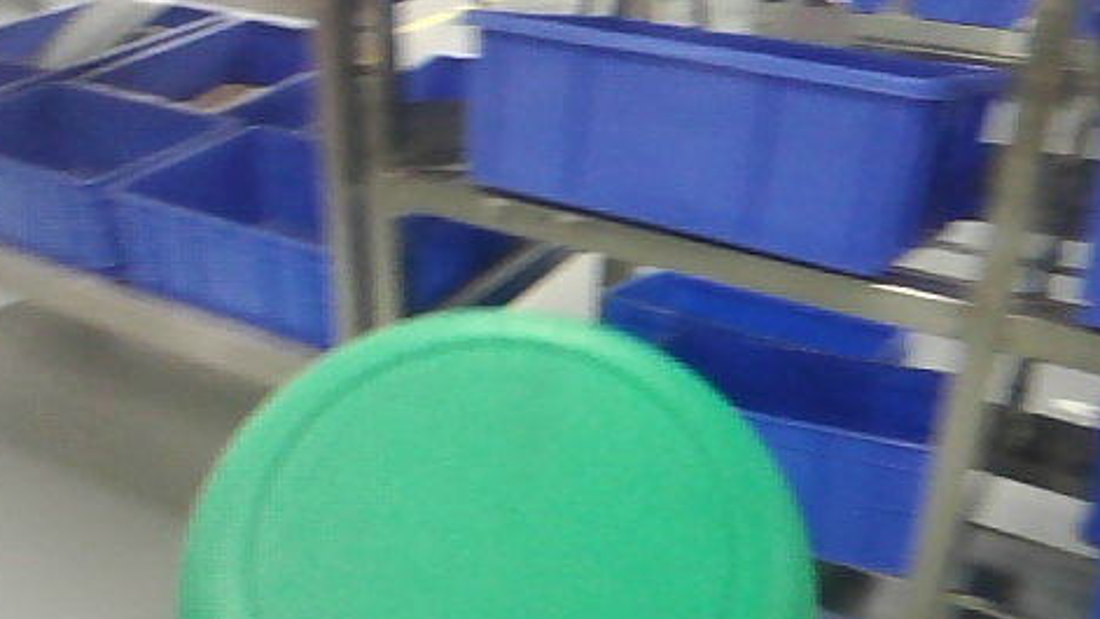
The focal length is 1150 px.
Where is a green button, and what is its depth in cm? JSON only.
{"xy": [496, 571], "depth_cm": 7.4}
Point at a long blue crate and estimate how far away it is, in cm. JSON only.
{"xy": [818, 155], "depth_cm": 98.7}
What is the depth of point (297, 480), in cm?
7.7
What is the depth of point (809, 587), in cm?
7.5
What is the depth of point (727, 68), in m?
1.00
